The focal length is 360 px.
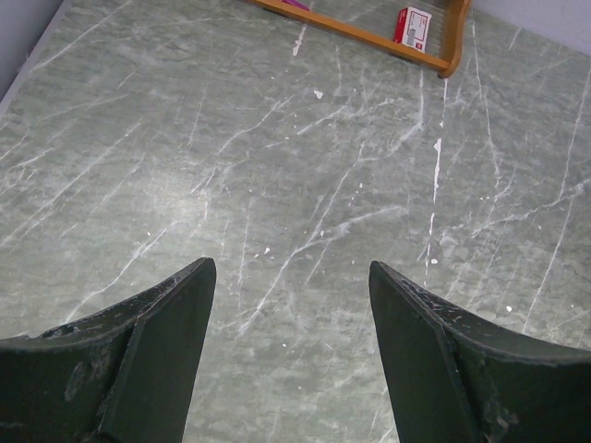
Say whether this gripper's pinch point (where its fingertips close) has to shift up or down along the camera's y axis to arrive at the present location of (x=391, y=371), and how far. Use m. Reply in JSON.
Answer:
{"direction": "down", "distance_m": 0.027}

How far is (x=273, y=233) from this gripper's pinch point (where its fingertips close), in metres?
0.258

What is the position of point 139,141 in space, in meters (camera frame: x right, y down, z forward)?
(-0.173, -0.092, 0.404)

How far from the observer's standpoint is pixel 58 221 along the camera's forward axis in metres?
0.362

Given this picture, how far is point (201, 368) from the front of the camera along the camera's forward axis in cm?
35.2

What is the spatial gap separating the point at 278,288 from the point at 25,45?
0.398 m

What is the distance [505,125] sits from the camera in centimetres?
53.0

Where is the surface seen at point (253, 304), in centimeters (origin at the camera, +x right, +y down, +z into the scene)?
(-4.3, 8.4, 38.0)

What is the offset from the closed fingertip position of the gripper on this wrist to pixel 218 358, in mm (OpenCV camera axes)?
(-77, 115, 208)

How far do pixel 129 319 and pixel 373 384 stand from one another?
35.4 cm

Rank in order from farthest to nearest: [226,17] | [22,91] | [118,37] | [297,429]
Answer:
[226,17]
[118,37]
[22,91]
[297,429]

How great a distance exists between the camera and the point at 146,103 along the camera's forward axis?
1.372 ft

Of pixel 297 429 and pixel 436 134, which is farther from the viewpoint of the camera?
pixel 436 134

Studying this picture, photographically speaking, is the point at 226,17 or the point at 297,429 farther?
the point at 226,17

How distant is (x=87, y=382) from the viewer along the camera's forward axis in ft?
0.207

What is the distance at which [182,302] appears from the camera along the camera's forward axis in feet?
0.365

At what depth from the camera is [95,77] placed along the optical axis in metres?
0.414

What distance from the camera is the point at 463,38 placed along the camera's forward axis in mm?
566

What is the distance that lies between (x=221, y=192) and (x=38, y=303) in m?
0.206

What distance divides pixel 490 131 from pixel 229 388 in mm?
487

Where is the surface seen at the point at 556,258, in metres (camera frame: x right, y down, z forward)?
(0.352, 0.047, 0.481)

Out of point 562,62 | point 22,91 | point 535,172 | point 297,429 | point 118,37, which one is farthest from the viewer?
point 562,62

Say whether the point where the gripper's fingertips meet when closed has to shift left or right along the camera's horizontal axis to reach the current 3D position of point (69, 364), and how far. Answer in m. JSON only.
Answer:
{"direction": "left", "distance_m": 0.038}

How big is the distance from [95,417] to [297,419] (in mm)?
332

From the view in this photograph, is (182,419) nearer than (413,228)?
Yes

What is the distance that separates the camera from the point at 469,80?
1.773ft

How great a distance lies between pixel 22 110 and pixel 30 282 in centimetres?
18.9
